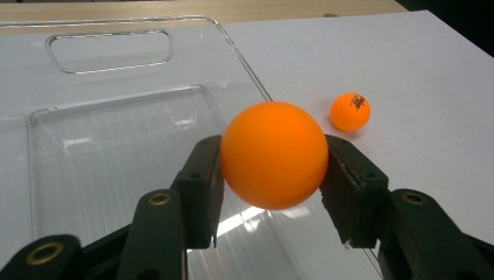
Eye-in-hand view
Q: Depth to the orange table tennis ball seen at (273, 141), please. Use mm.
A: 73
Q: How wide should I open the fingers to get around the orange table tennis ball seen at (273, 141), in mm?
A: 34
